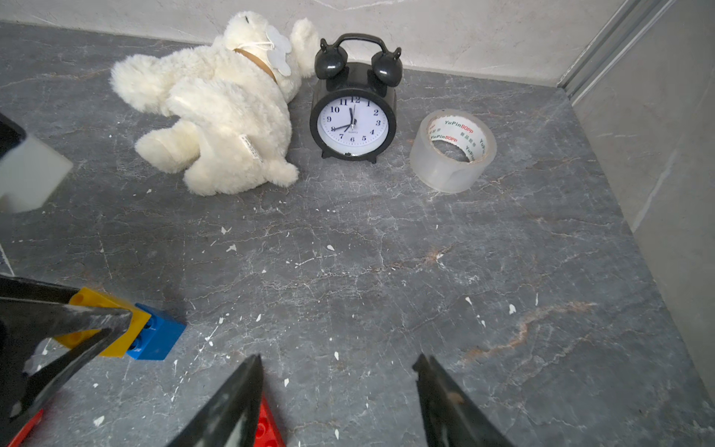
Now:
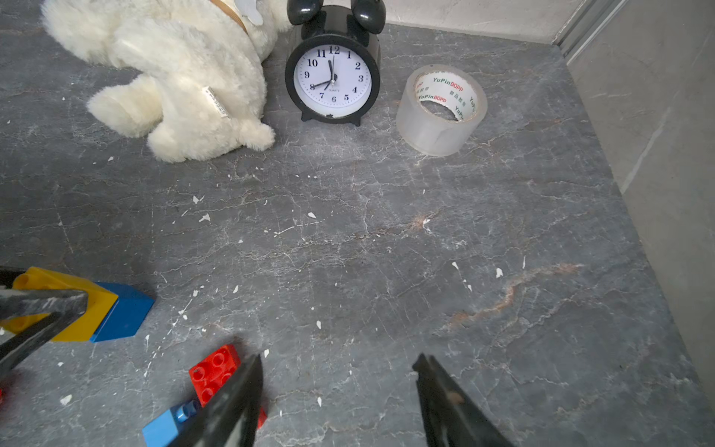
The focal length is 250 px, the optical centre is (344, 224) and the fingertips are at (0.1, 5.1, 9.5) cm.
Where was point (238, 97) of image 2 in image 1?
[269, 142]
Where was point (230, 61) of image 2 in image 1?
[263, 111]
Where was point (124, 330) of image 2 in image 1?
[155, 354]
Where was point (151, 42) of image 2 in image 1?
[199, 98]
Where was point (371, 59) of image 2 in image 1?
[388, 107]
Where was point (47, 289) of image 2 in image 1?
[102, 307]
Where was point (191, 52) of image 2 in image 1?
[232, 106]
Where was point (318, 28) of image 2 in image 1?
[342, 81]
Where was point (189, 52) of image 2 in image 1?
[231, 106]
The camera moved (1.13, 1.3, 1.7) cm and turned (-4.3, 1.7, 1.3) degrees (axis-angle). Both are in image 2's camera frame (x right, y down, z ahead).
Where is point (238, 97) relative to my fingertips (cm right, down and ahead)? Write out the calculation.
In image 1: (269, 142)
Lens distortion: small, but non-square pixels can throw off triangulation
Estimated depth ~ 23.0 cm
Right of the camera ~ -9.7 cm
Down from the camera ~ -10.8 cm
Offset = (right, down, depth) - fingertips = (-9.7, -10.8, 23.0) - (0.1, 5.1, 9.5) = (-9.8, -15.9, 13.5) cm
Between the fingers? no
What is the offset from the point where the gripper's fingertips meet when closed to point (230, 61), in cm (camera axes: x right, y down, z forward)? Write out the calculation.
In image 1: (263, 111)
Lens distortion: small, but non-square pixels can throw off triangulation
Estimated depth ~ 22.4 cm
Right of the camera ~ -10.2 cm
Down from the camera ~ -13.6 cm
Offset = (right, down, depth) - fingertips = (-10.2, -13.6, 22.4) - (0.1, 5.1, 9.5) = (-10.3, -18.7, 12.9) cm
Between the fingers? no
